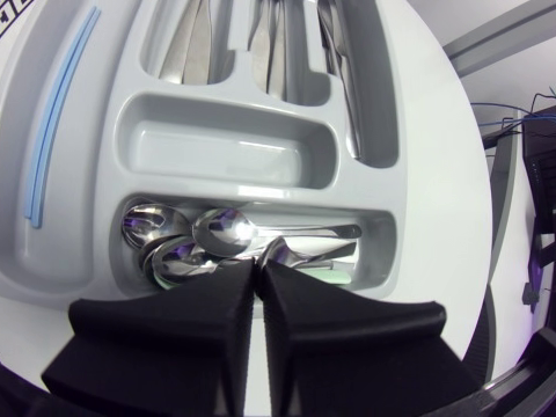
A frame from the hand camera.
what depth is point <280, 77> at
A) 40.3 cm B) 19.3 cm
B
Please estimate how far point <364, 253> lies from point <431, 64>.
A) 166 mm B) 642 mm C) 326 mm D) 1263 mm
C
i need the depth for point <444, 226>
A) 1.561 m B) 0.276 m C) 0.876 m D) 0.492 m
B
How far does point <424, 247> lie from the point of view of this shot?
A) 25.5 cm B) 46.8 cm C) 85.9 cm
A
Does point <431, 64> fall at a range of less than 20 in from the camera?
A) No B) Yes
B
